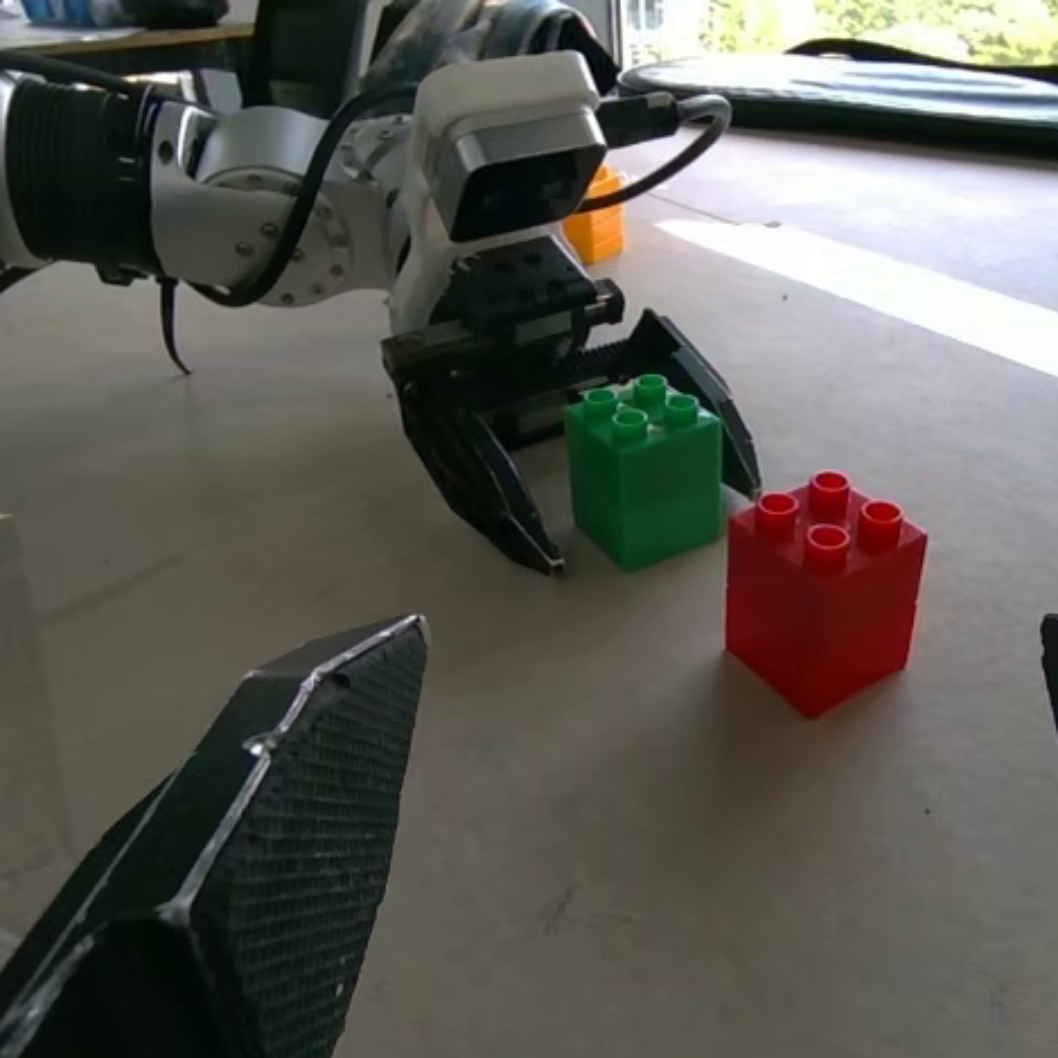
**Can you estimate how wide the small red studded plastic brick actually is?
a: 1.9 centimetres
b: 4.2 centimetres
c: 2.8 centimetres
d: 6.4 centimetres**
b

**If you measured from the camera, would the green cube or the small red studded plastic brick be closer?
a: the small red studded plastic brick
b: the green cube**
a

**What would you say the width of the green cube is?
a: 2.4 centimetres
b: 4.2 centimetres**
b

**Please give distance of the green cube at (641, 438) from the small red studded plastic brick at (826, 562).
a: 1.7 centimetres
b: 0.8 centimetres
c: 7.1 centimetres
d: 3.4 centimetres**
c

